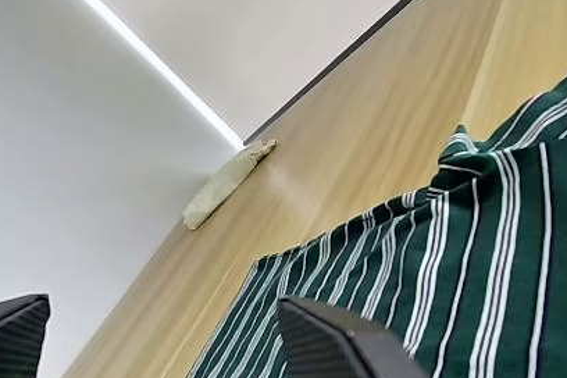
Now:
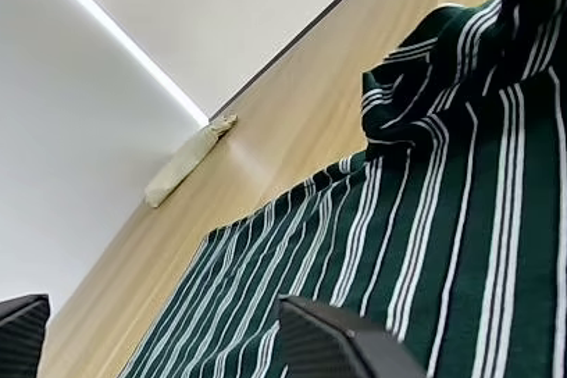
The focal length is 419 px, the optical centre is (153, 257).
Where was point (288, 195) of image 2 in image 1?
[345, 227]
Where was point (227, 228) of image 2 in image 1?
[277, 257]
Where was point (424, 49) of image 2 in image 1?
moved
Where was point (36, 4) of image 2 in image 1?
[77, 35]
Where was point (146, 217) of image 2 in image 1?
[184, 239]
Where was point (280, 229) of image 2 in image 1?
[337, 263]
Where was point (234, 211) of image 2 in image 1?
[280, 239]
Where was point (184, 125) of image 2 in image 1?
[219, 148]
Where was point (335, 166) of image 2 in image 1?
[398, 200]
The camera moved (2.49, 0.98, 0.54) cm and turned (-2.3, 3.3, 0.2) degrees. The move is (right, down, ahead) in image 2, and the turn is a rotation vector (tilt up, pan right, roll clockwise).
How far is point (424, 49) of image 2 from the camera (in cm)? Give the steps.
Match in image 1: it moved, so can't triangulate
Estimated depth ≈ 23.1 cm
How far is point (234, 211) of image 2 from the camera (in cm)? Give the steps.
Match in image 1: (280, 239)
Lens distortion: small
Without the rotation = (280, 239) rotated by (2.3, -3.3, -0.2) degrees = (254, 222)
Shift in x = 254 − 234 = 20 px
Pixels from centre = 254 − 153 = 101 px
Depth = (focal length × move right − pixels from centre × move ahead) / shift = (419 × 2.49 − 101 × 0.54) / 20 = (1043.31 − 54.54) / 20 = 988.77 / 20 = 49.4 cm
